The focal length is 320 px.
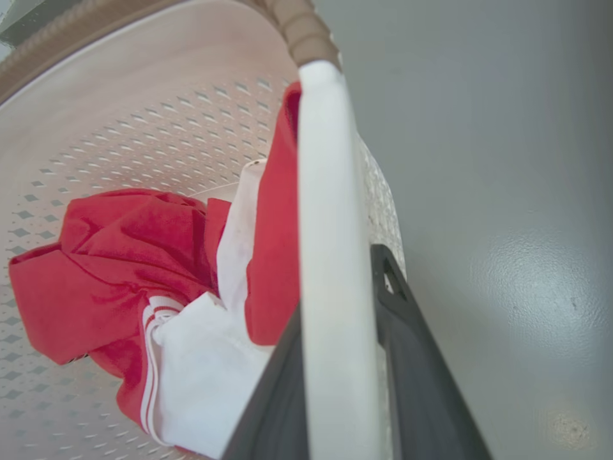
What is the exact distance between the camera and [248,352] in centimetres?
18.4

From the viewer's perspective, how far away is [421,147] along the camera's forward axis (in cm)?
22.8

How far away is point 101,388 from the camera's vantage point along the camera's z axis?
244 mm

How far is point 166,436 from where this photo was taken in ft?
0.634

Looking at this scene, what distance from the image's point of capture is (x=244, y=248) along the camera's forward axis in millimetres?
186

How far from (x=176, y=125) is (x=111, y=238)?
8.7 cm

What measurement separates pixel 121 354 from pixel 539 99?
0.336 metres

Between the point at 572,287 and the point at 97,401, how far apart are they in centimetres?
33.4

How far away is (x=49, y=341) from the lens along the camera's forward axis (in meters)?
0.221

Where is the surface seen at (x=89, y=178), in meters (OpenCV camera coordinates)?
(-0.157, -0.037, 0.243)

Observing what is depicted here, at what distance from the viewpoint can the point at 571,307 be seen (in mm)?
170

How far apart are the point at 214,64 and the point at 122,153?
0.112 m

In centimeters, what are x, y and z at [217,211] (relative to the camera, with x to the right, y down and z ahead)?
(-6.0, -1.2, 22.4)

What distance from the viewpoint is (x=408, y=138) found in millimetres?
234

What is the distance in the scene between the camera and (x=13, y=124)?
0.191m

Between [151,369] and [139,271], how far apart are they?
0.062 metres

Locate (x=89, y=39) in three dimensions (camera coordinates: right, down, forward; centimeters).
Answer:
(-9.7, -8.6, 14.8)

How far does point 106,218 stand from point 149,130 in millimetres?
72
